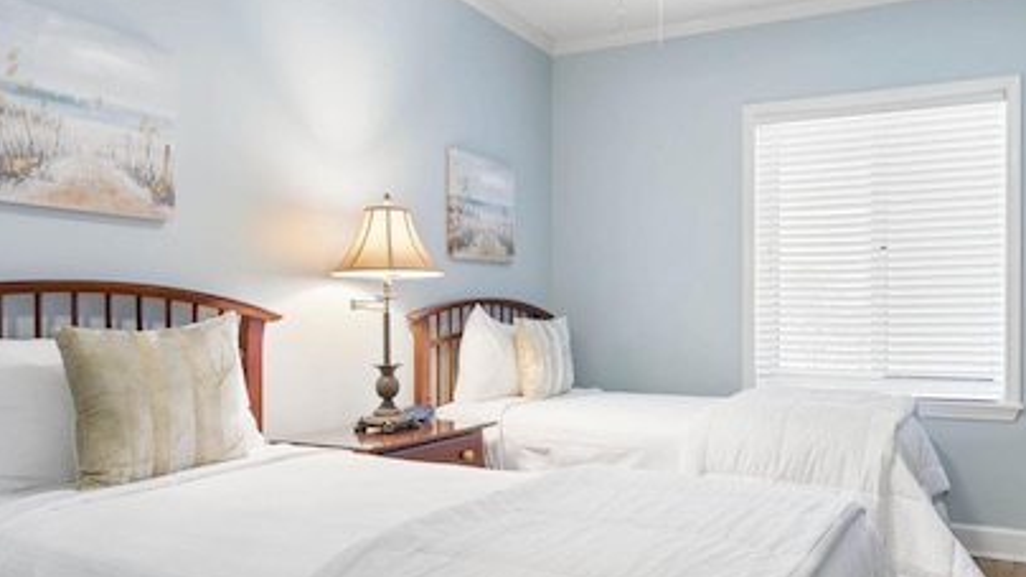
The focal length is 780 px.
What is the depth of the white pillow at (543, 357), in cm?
372.5
